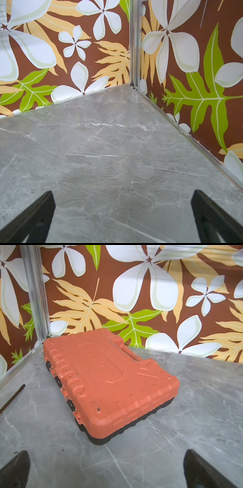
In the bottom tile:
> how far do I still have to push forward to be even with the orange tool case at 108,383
~165 mm
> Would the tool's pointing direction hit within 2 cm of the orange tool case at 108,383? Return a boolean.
false
